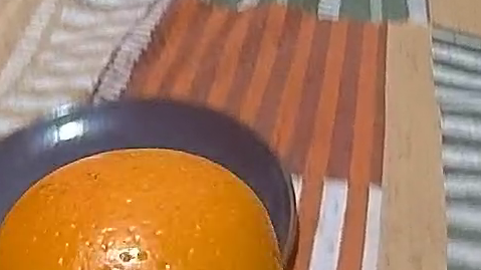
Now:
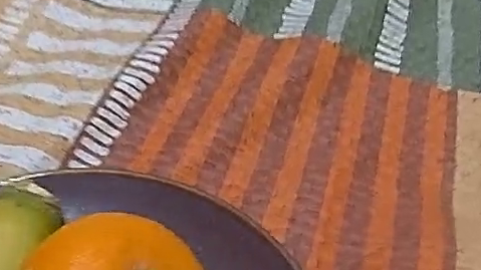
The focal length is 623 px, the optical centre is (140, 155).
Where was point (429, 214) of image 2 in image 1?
[364, 101]
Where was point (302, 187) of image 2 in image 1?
[265, 97]
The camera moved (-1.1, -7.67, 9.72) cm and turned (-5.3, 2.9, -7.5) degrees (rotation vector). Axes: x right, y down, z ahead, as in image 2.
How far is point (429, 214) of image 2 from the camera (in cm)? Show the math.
Same point in image 1: (364, 101)
Lens distortion: too large to triangulate
Estimated depth: about 26.6 cm
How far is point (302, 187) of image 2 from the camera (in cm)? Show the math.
Same point in image 1: (265, 97)
Lens distortion: small
With the camera's turn undone = (265, 97) rotated by (5.3, -2.9, 7.5) degrees = (244, 54)
Disparity in y = 54 - 187 = -133 px
Pixels from centre = 54 - 155 = -101 px
Depth = (focal length * move down - pixels from centre * move ahead) / disparity = (623 * (-7.67) - (-101) * 9.72) / (-133) = (-4778.41 - (-981.72)) / (-133) = -3796.69 / (-133) = 28.5 cm
